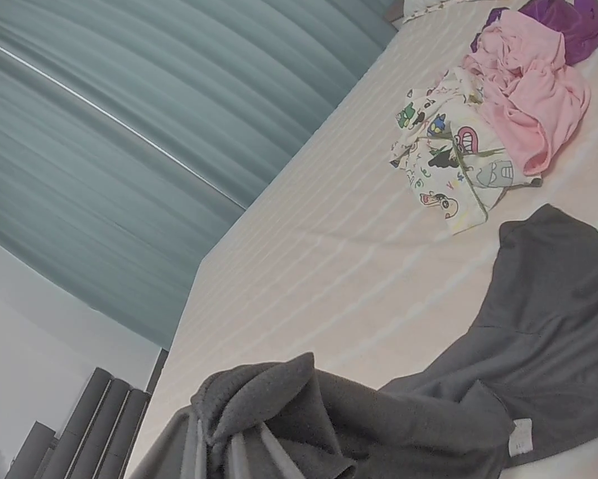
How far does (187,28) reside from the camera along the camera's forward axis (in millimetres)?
1259

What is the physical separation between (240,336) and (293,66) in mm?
1389

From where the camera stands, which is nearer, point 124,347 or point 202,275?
point 202,275

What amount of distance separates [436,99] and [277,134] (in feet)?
4.117

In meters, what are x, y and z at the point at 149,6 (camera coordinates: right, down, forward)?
(-0.688, -1.266, 1.159)

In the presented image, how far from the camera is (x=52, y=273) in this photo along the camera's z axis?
185.9 centimetres

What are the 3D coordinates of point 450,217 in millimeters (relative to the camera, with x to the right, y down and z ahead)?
(212, -32, 403)

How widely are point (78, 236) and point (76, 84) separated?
3.669 ft

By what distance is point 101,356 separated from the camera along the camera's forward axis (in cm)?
191.6

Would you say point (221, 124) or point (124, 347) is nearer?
point (221, 124)

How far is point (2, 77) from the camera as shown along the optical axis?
109.2 centimetres

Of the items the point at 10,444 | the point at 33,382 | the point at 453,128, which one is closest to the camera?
the point at 453,128

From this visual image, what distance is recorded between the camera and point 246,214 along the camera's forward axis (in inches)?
54.98

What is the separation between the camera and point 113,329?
2139 mm

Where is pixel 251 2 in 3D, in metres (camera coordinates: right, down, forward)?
(-0.156, -1.213, 1.252)

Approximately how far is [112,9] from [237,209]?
55.32 inches

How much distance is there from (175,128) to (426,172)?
1.493 metres

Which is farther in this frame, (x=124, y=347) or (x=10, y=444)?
(x=124, y=347)

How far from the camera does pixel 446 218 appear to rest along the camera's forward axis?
40.8 centimetres

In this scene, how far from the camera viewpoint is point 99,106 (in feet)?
4.445

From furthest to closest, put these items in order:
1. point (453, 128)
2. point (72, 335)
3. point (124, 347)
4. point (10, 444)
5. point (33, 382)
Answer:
point (124, 347)
point (72, 335)
point (33, 382)
point (10, 444)
point (453, 128)

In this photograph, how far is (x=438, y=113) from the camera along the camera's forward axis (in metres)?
0.439

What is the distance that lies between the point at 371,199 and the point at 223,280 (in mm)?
672
